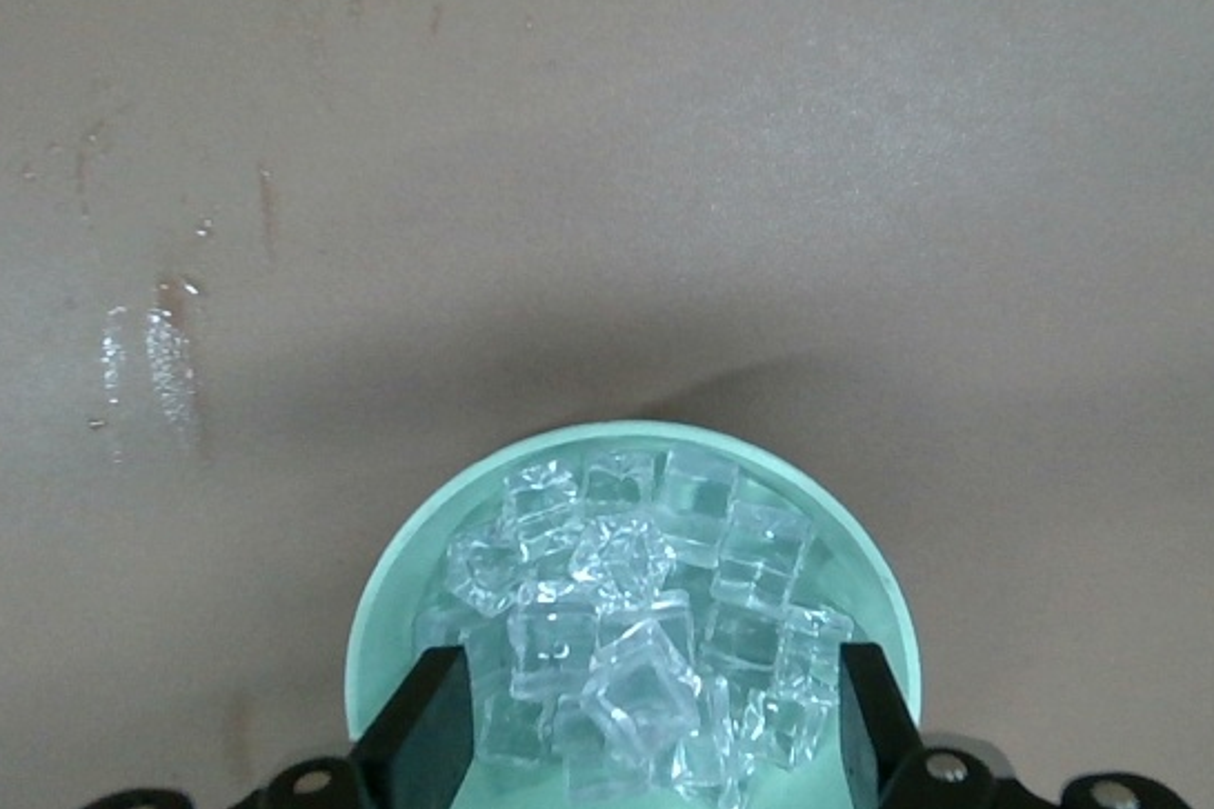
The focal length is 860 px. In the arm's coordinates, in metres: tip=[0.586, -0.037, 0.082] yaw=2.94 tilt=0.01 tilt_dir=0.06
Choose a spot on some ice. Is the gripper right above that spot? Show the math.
Ice: at (639, 638)
Where the gripper would land: (667, 567)
Offset right in the picture ≈ -0.009 m
Offset up in the picture ≈ -0.021 m
Picture right, in the arm's axes = (cos(yaw), sin(yaw)) = (cos(2.94), sin(2.94)) = (-0.980, 0.200)
Picture up, in the arm's axes = (-sin(yaw), cos(yaw)) = (-0.200, -0.980)
Move = offset right · picture right + offset up · picture up = -0.009 · (-0.980, 0.200) + (-0.021) · (-0.200, -0.980) = (0.013, 0.019) m
Goal = tip + move = (0.586, -0.037) + (0.013, 0.019) = (0.599, -0.018) m
Length of the move = √(0.013² + 0.019²) = 0.023 m
Lined up (within 0.02 m)? 0.023 ≥ 0.02, so no
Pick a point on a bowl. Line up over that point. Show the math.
Bowl: at (872, 583)
Where the gripper would land: (667, 567)
Offset right in the picture ≈ 0.050 m
Offset up in the picture ≈ 0.001 m
Picture right, in the arm's axes = (cos(yaw), sin(yaw)) = (cos(2.94), sin(2.94)) = (-0.980, 0.200)
Picture up, in the arm's axes = (-sin(yaw), cos(yaw)) = (-0.200, -0.980)
Move = offset right · picture right + offset up · picture up = 0.050 · (-0.980, 0.200) + 0.001 · (-0.200, -0.980) = (-0.049, 0.009) m
Goal = tip + move = (0.586, -0.037) + (-0.049, 0.009) = (0.537, -0.028) m
Length of the move = √((-0.049)² + 0.009²) = 0.050 m
Lined up to begin with (within 0.02 m)? 0.050 ≥ 0.02, so no
